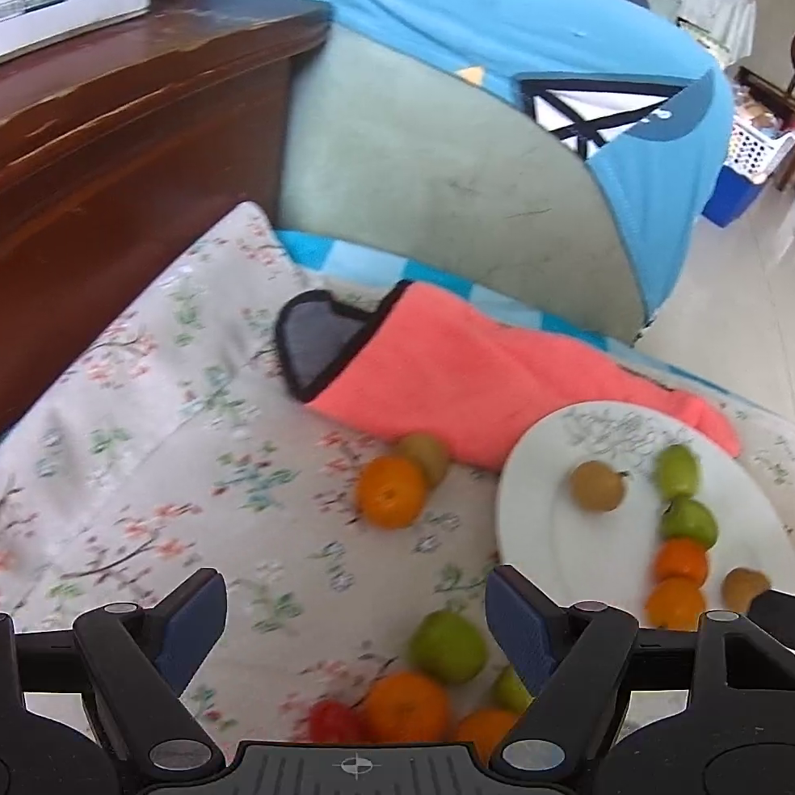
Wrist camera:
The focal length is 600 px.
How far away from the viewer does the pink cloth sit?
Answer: Roughly 12.9in from the viewpoint.
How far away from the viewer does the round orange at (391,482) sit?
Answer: Roughly 10.9in from the viewpoint.
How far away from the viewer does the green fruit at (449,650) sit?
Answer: Roughly 9.0in from the viewpoint.
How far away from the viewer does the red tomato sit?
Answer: Roughly 8.2in from the viewpoint.
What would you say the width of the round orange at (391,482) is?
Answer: It's about 1.3in across.
